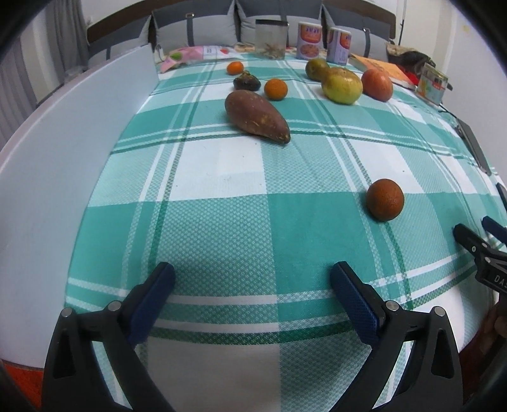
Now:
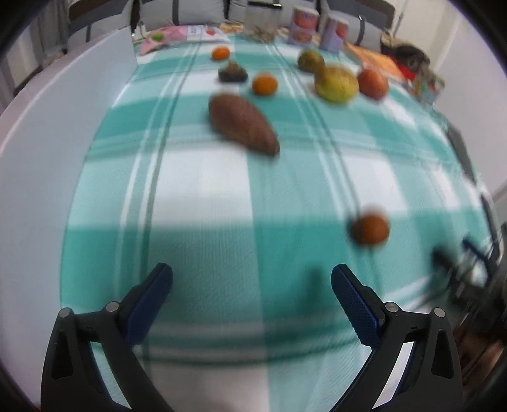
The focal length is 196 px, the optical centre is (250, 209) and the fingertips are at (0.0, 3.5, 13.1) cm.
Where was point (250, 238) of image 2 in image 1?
[264, 211]
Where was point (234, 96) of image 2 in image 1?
[246, 93]
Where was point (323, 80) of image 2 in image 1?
[328, 82]
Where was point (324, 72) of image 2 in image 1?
[329, 74]
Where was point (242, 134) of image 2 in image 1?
[255, 126]
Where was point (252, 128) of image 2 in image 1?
[264, 119]
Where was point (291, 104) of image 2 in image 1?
[301, 105]
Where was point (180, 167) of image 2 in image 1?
[198, 157]
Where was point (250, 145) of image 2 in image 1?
[263, 136]
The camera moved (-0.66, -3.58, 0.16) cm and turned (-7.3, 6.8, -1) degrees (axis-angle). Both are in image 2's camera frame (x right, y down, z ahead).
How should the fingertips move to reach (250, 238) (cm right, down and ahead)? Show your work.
Same point in image 1: (264, 211)
Lens distortion: small
With the camera's turn undone = (264, 211) rotated by (7.3, -6.8, 1) degrees = (241, 186)
Disparity in y = 186 - 238 = -52 px
Pixels from centre = 186 - 209 = -23 px
Depth = (focal length * move down - pixels from centre * move ahead) / disparity = (196 * (-3.58) - (-23) * 0.16) / (-52) = (-701.68 - (-3.68)) / (-52) = -698 / (-52) = 13.4 cm
Right of the camera = (x - centre x) * depth / focal length = (250 - 250) * 13.4 / 196 = 0.0 cm
Down from the camera = (y - centre y) * depth / focal length = (238 - 209) * 13.4 / 196 = 2.0 cm
Offset = (right, down, depth) - fingertips = (0.0, 2.0, 13.4) - (0.0, 3.5, 13.1) = (0.0, -1.5, 0.3) cm
Would closing now pinch that exact spot? maybe
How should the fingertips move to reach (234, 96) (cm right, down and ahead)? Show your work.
Same point in image 1: (246, 93)
Lens distortion: too large to triangulate
Estimated depth: about 15.2 cm
Right of the camera: about -1.5 cm
Down from the camera: about -10.0 cm
Offset = (right, down, depth) - fingertips = (-1.5, -10.0, 15.2) - (0.0, 3.5, 13.1) = (-1.5, -13.5, 2.1) cm
Would closing now pinch that exact spot? no
